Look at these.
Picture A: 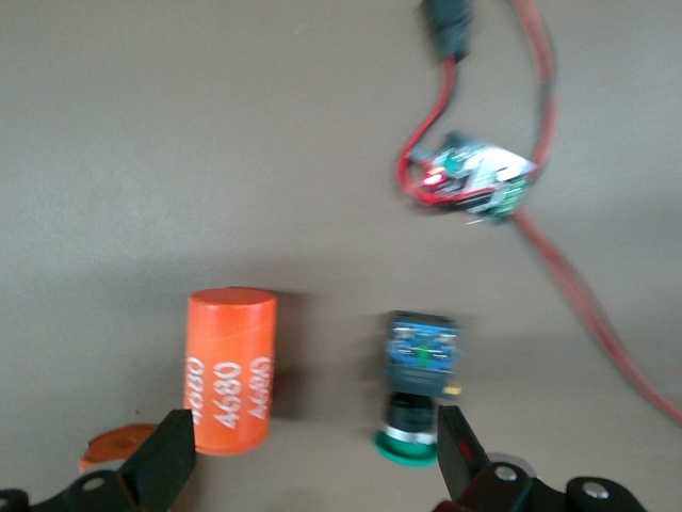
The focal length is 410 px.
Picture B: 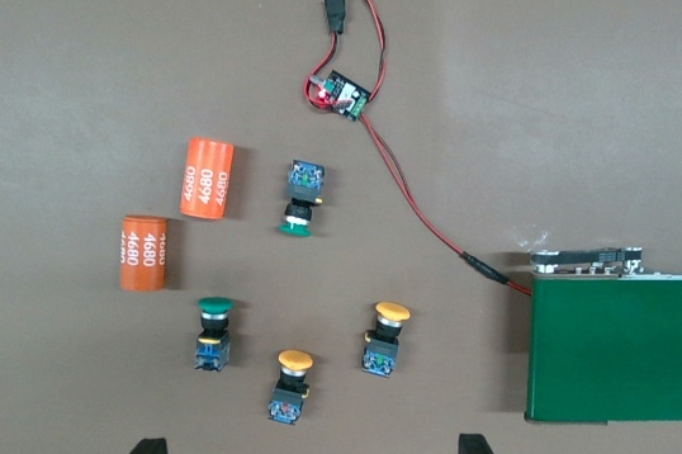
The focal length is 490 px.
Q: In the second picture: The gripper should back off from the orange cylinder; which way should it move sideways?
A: right
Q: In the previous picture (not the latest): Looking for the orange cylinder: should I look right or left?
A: left
